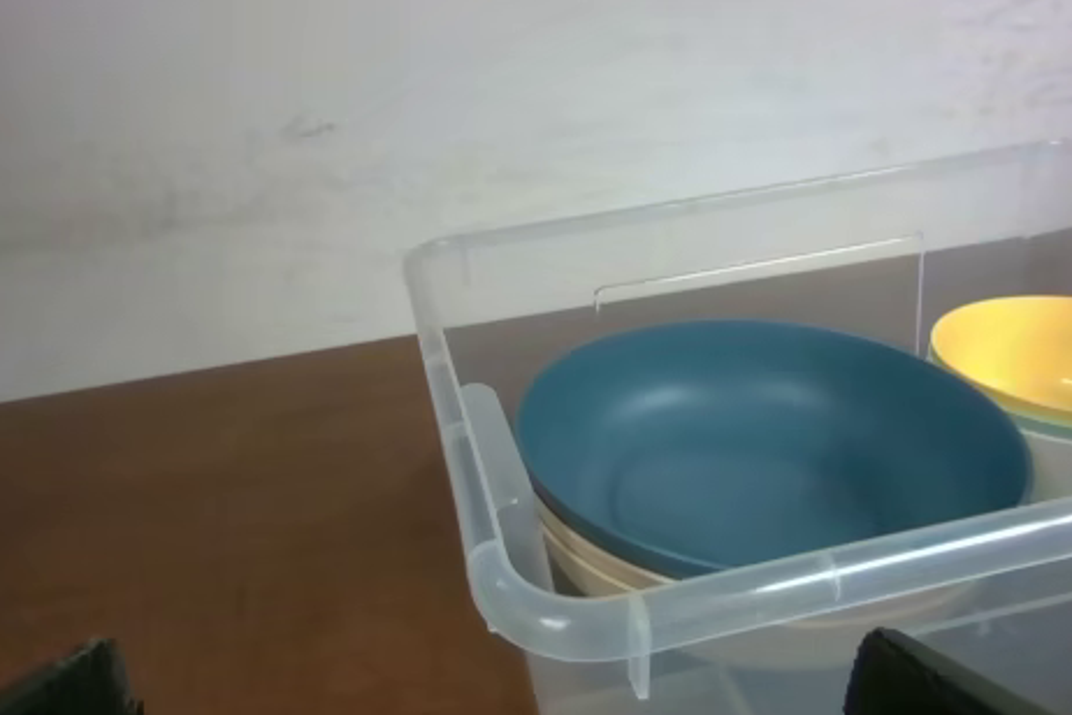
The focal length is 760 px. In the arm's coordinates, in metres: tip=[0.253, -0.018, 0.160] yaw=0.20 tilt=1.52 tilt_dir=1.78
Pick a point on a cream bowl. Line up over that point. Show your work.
Cream bowl: pixel (613, 572)
Where the gripper would land: below the image
Gap right in the image ≈ 0.030 m
Gap up in the image ≈ 0.136 m
Image right, in the arm's axes = (cos(yaw), sin(yaw)) = (cos(0.20), sin(0.20)) = (0.980, 0.199)
Image up, in the arm's axes = (-sin(yaw), cos(yaw)) = (-0.199, 0.980)
Move = gap right · image right + gap up · image up = 0.030 · (0.980, 0.199) + 0.136 · (-0.199, 0.980) = (0.002, 0.139) m
New position = tip + move = (0.253, -0.018) + (0.002, 0.139) = (0.255, 0.121) m
Length of the move = √(0.002² + 0.139²) = 0.139 m
Already lined up (within 0.02 m)? 0.139 ≥ 0.02, so no
